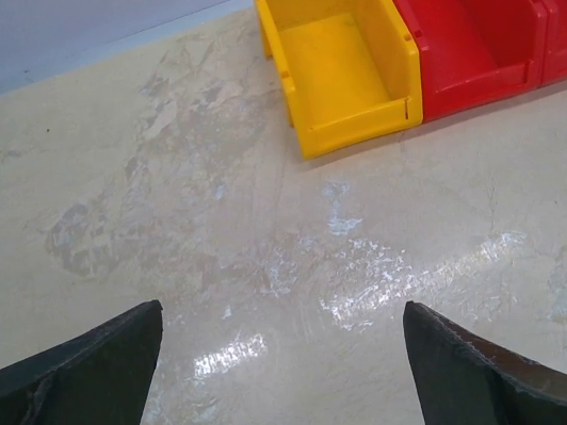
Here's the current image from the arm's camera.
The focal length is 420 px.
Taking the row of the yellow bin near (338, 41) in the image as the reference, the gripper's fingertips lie below it.
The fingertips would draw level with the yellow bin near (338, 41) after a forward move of 38.9 cm.
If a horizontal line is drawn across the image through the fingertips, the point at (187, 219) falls above it.
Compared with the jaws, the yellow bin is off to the right.
